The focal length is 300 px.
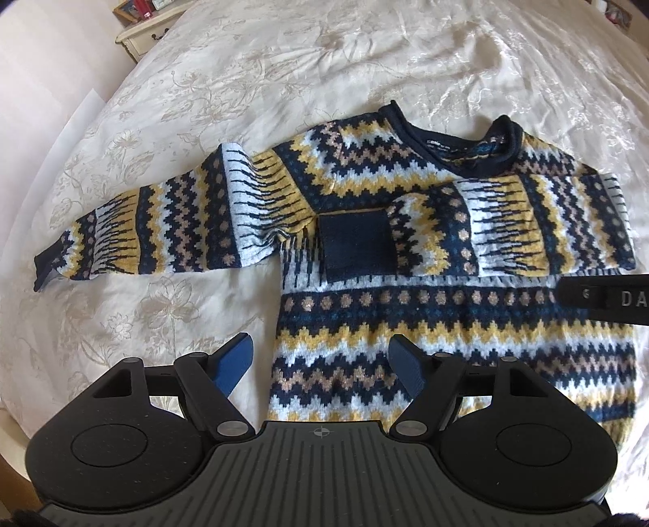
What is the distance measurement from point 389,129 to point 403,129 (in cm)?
1.6

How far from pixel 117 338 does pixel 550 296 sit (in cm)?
43.8

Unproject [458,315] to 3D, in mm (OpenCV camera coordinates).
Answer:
(119, 39, 241)

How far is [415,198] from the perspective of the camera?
0.278 m

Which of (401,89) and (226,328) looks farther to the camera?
(401,89)

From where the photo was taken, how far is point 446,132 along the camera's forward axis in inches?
12.53

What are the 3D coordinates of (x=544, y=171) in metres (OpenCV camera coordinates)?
(0.271, -0.120, 0.278)

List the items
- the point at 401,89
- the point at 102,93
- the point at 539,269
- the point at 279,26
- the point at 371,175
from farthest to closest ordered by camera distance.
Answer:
the point at 102,93 → the point at 279,26 → the point at 401,89 → the point at 371,175 → the point at 539,269

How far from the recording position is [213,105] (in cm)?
38.2

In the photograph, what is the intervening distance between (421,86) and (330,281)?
0.303 m

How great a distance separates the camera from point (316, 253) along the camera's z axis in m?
0.280

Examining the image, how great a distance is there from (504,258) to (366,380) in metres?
0.169

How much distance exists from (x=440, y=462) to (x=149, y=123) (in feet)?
1.721

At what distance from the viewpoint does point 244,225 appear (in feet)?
0.898

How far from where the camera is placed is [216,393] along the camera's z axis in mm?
76

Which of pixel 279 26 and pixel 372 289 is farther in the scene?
pixel 279 26

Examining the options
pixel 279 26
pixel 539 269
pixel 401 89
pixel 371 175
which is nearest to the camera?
pixel 539 269

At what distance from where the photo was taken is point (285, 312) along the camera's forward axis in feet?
0.850

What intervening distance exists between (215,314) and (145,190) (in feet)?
0.620

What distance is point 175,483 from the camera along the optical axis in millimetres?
41

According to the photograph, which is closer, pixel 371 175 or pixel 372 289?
pixel 372 289

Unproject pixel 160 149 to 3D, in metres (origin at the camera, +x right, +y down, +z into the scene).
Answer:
(-0.226, -0.169, 0.356)

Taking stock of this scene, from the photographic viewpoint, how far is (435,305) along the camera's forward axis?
0.808 feet
